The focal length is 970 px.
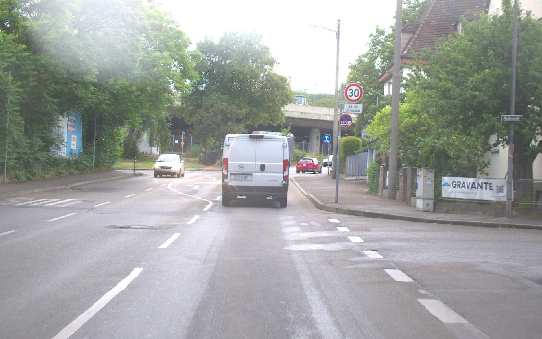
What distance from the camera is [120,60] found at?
52.9 metres

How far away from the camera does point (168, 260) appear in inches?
584

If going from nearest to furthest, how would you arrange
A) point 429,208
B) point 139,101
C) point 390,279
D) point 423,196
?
1. point 390,279
2. point 429,208
3. point 423,196
4. point 139,101

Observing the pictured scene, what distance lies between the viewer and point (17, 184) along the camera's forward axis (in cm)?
3582

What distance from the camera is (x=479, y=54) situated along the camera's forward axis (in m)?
25.7

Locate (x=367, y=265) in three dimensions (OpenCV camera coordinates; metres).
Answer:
(1.44, 1.46, 14.24)

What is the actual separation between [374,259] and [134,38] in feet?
129

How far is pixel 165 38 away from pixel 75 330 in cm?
3718

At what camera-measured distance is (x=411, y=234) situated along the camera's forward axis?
21.4m

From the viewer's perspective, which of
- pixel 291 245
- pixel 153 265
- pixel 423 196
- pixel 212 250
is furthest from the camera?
pixel 423 196

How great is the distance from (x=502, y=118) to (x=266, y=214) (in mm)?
6958

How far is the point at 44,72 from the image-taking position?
127 ft

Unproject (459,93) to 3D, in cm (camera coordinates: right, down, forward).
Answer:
(498, -190, 2527)

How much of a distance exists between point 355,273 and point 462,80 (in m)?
13.5

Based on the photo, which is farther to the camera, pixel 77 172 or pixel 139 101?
pixel 139 101

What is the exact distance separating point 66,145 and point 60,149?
3.67ft

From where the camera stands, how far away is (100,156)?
53764 mm

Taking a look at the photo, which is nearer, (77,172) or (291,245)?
(291,245)

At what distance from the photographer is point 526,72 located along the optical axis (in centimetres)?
2443

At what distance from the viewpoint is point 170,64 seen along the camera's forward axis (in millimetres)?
51739

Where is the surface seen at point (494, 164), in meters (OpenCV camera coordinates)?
(7.03, -0.03, 30.09)

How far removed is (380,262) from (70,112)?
108 ft

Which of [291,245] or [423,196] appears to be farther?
[423,196]
